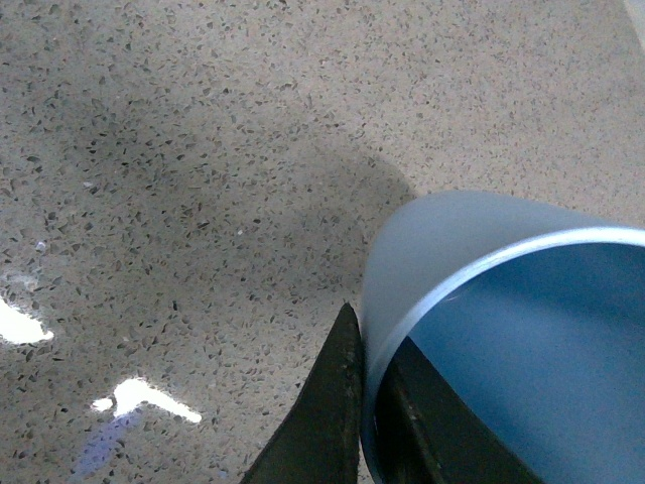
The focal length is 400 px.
- depth to the spot at (79, 422) (mm): 132
- distance from camera to the spot at (123, 446) (mm): 139
- distance camera to the spot at (375, 33) (mm): 194
- measured depth of the spot at (619, 335) (mm): 116
- the spot at (323, 460) or the spot at (156, 188) farther away: spot at (156, 188)
- estimated depth of the spot at (494, 118) (mm): 243
